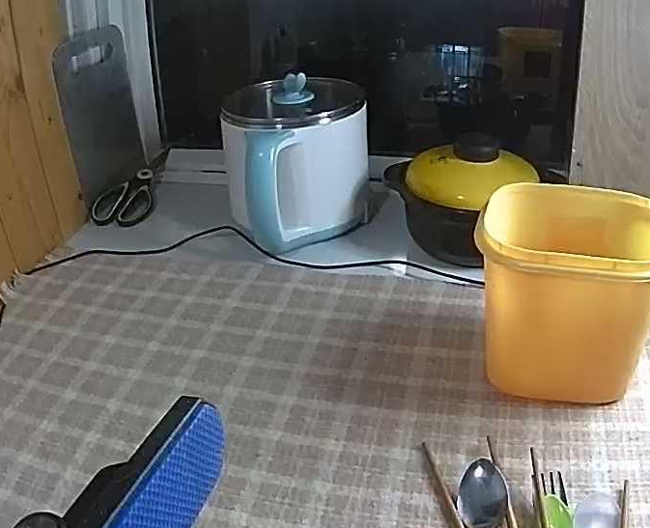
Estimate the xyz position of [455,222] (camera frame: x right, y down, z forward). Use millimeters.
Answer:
(130, -42, 583)

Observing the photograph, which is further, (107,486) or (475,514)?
(475,514)

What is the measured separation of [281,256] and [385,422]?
0.892 ft

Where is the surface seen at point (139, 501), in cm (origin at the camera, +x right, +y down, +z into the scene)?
(-3.0, 3.6, 8.5)

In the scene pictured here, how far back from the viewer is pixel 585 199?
1.451ft

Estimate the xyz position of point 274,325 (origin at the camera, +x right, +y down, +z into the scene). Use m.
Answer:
(-0.049, 0.058, 0.564)

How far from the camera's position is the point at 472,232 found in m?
0.582

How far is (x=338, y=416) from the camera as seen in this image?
460mm

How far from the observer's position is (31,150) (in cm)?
66.3

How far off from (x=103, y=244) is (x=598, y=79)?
625mm

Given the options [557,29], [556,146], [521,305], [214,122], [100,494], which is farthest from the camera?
[214,122]

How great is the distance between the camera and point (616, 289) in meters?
0.364

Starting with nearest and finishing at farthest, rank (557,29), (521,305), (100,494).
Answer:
1. (100,494)
2. (521,305)
3. (557,29)

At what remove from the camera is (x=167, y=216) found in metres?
0.773

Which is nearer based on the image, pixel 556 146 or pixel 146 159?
pixel 556 146

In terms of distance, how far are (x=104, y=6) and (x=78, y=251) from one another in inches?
13.68

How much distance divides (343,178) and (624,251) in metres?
0.324

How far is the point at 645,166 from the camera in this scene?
0.606m

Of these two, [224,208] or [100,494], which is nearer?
[100,494]

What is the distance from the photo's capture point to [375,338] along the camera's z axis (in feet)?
1.765

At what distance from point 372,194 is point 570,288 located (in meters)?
0.423

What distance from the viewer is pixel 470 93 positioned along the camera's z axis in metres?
0.751

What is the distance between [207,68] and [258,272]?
0.373m
